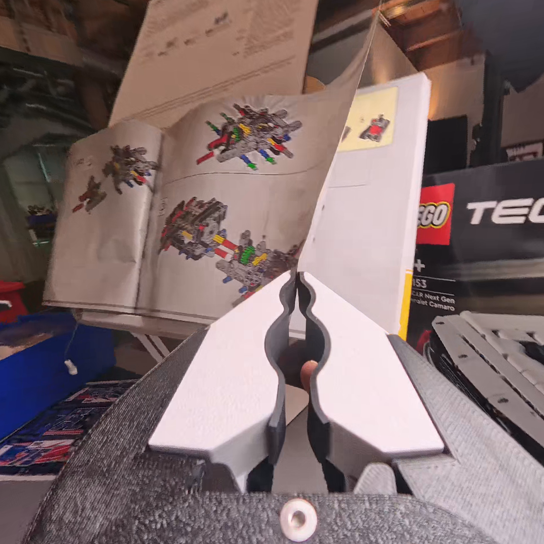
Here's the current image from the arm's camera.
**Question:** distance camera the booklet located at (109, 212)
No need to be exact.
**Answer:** Depth: 14 in.

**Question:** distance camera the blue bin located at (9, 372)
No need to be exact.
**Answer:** Depth: 17 in.

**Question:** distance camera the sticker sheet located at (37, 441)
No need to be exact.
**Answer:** Depth: 16 in.

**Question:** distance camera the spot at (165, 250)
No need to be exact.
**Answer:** Depth: 11 in.

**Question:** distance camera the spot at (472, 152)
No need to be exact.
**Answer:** Depth: 45 in.

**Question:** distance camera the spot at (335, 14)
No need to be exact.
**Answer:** Depth: 152 in.

